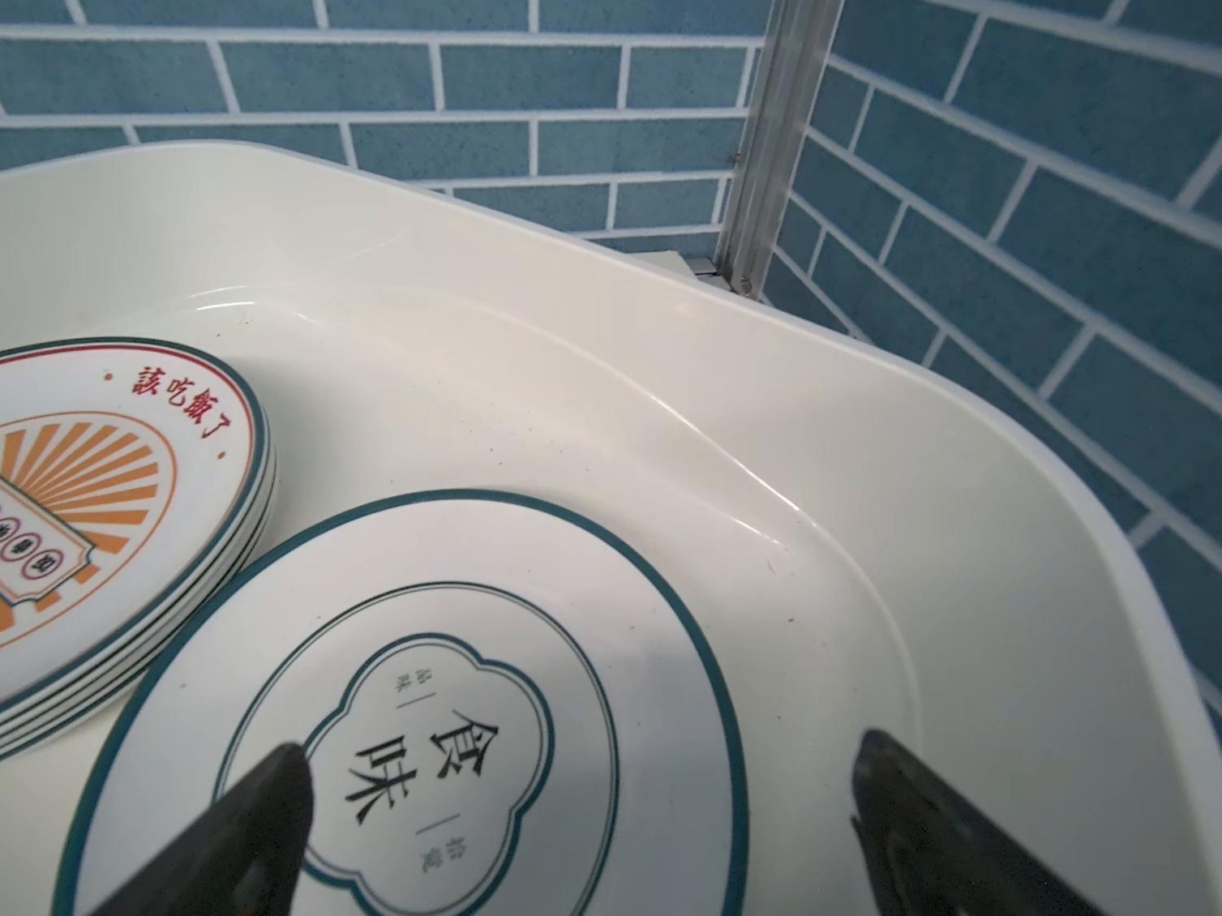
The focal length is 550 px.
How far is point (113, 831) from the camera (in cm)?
14.8
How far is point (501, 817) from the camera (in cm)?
16.3
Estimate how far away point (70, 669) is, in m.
0.161
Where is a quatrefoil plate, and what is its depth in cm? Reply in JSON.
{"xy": [455, 618], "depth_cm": 20.5}
